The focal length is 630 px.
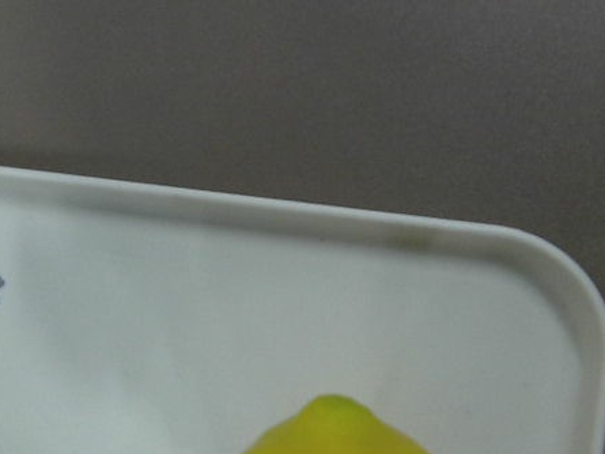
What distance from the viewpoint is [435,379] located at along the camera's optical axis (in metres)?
0.190

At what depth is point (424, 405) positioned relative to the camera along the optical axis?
7.48 inches

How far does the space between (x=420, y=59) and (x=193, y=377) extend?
0.404 feet

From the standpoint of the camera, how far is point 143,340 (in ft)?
0.670

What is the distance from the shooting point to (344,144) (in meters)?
0.198

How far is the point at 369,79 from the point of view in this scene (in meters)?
0.198

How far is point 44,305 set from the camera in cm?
21.0

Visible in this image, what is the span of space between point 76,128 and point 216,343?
8.7 cm

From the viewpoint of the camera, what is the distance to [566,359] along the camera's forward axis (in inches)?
7.27

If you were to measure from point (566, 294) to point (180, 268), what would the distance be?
0.118 meters

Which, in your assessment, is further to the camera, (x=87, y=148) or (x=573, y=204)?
(x=87, y=148)

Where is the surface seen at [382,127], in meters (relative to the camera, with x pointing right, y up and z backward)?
(0.025, 0.031, -0.197)

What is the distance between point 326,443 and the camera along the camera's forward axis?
127mm

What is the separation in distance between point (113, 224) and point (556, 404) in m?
0.148

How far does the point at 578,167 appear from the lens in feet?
0.616

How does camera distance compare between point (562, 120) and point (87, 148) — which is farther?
point (87, 148)

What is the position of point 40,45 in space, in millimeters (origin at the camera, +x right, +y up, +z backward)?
(-91, 63, -215)

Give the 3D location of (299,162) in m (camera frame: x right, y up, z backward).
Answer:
(-0.001, 0.021, -0.200)

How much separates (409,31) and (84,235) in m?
0.124

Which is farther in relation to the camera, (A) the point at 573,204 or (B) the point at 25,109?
(B) the point at 25,109
